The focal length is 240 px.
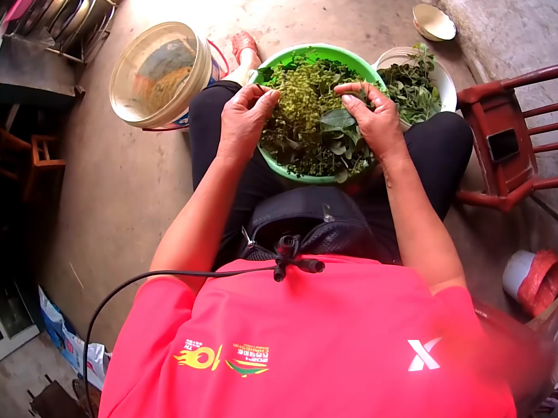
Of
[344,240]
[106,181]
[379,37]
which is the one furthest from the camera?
[106,181]

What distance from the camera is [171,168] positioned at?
88.4 centimetres

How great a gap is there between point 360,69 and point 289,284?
20.53 inches

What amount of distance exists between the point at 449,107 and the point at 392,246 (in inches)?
19.47

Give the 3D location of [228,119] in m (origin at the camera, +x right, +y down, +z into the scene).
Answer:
(-0.073, -0.129, 0.327)

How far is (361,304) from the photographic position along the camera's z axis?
0.203m

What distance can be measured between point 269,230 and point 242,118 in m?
0.163

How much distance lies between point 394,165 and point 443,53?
2.843 ft

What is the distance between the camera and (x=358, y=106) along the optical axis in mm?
306

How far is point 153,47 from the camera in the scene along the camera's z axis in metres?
0.535

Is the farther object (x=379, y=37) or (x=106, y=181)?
(x=106, y=181)

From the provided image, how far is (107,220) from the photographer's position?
88.9 cm

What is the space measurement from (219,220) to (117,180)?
32.62 inches

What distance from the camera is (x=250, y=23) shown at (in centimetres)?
74.8

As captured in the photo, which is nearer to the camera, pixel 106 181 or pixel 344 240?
pixel 344 240

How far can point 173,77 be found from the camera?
0.722m

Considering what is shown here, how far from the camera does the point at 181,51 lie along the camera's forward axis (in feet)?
2.035

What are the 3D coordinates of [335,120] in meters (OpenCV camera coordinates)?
(0.082, -0.132, 0.332)

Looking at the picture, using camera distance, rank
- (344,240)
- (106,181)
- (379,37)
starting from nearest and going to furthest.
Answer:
1. (344,240)
2. (379,37)
3. (106,181)

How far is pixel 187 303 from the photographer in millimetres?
240

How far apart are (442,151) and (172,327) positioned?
0.445 meters

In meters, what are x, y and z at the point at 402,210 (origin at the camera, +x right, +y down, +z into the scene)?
(0.179, 0.002, 0.317)
